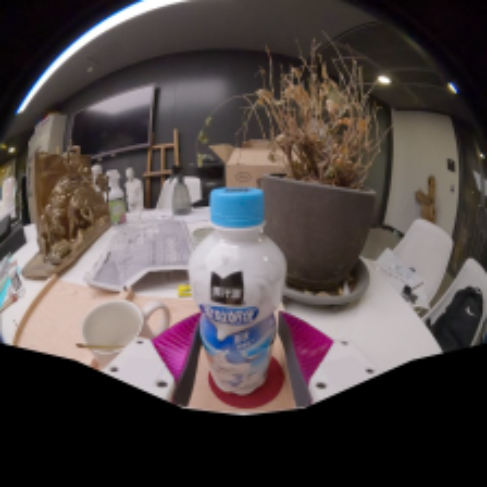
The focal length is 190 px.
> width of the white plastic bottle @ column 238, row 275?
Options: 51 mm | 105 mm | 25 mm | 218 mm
51 mm
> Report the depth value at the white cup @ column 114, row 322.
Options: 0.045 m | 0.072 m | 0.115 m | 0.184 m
0.184 m
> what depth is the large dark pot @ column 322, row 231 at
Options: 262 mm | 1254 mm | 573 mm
262 mm
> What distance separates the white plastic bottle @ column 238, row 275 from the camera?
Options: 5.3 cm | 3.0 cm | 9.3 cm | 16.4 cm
9.3 cm
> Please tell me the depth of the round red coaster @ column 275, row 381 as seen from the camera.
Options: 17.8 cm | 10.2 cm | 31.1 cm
17.8 cm
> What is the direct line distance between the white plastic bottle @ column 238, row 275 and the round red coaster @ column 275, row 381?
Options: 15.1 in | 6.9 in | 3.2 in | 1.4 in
6.9 in
